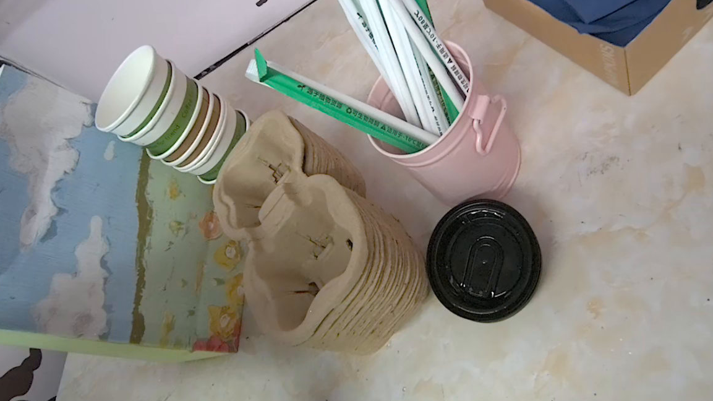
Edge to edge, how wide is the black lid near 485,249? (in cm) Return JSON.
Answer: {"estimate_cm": 8.9}
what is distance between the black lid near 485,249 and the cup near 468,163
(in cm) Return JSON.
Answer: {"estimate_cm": 7.0}
